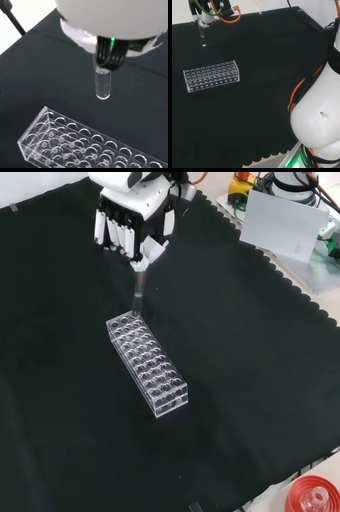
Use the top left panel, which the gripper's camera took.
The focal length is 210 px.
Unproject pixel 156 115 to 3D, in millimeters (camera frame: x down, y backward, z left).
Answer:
(69, -475, -159)

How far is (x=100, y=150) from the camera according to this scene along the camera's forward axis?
410 mm

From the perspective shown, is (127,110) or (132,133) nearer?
(132,133)

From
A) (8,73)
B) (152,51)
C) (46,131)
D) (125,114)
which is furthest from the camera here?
(152,51)

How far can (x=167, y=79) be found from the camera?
550 millimetres

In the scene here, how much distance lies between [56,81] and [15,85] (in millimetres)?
97

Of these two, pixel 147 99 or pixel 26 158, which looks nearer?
pixel 26 158

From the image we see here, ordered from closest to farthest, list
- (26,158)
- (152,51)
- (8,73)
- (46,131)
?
(26,158)
(46,131)
(8,73)
(152,51)

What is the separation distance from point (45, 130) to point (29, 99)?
0.320ft

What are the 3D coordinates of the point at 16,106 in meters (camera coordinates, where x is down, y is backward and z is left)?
(0.050, -0.474, 0.150)

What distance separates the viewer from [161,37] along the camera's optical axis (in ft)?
2.199

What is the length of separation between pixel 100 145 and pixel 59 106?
0.127m

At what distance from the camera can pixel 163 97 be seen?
51.0cm

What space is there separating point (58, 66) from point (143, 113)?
24.5 centimetres

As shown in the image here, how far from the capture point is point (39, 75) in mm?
541

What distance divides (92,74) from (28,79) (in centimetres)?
16.2

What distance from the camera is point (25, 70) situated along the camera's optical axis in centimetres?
54.8

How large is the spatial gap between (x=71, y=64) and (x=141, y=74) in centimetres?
18.5

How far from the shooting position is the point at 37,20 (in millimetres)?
1735

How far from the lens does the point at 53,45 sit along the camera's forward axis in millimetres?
621

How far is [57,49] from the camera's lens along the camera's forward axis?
610mm

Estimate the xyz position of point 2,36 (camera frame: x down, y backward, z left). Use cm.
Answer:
(-36.8, -165.4, 63.3)
